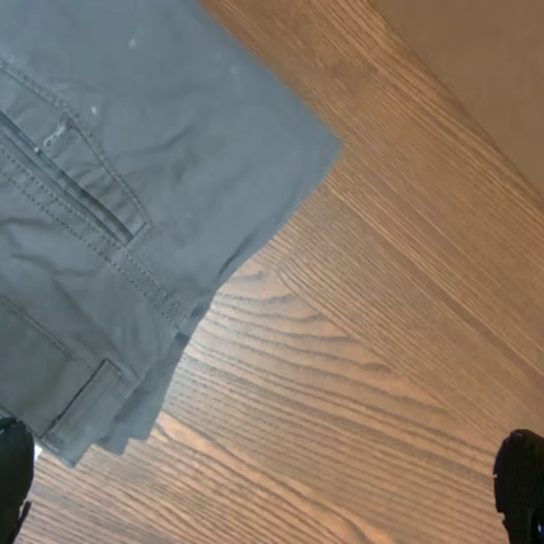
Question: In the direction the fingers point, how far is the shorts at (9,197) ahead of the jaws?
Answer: Something like 6 in.

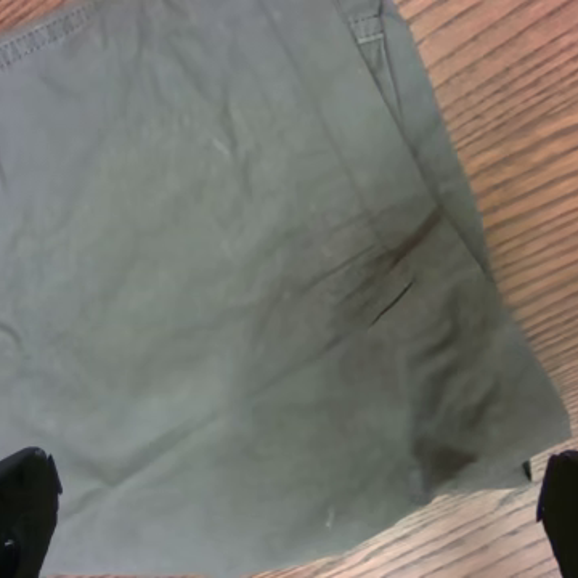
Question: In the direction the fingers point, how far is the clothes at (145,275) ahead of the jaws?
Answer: Something like 7 in.

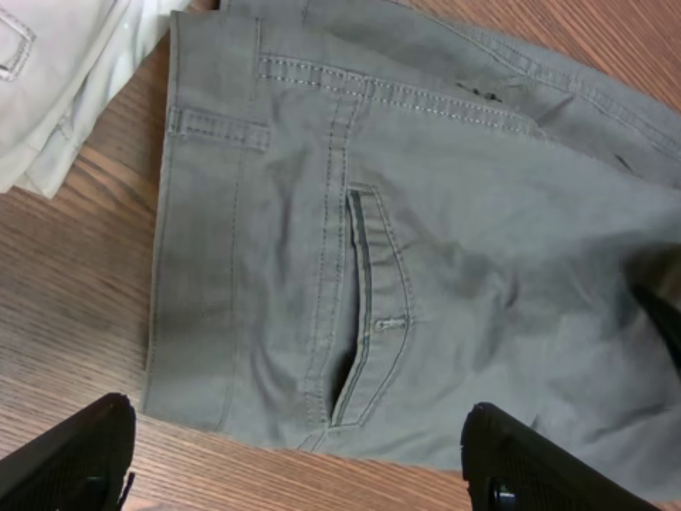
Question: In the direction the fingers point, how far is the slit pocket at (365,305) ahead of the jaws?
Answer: Something like 5 in.

